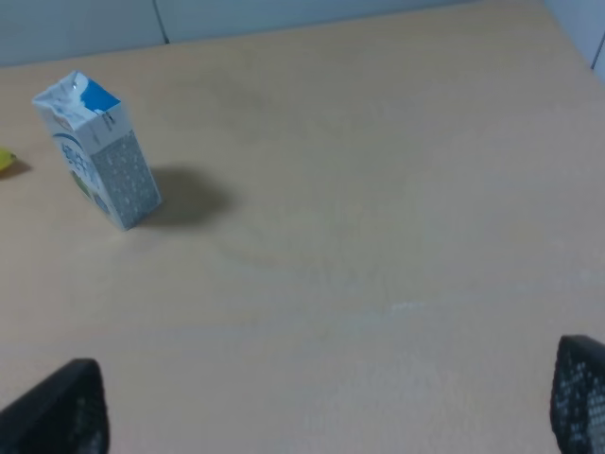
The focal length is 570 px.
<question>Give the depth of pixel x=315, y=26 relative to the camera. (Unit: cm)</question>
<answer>69.3 cm</answer>
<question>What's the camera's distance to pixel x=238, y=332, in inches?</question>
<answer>16.7 in</answer>
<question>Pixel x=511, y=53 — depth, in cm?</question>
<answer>63.4 cm</answer>
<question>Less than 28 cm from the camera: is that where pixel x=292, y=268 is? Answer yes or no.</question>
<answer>no</answer>
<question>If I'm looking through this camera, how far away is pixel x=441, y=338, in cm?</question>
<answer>41.2 cm</answer>
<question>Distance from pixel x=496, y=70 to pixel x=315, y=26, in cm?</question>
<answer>21.9 cm</answer>
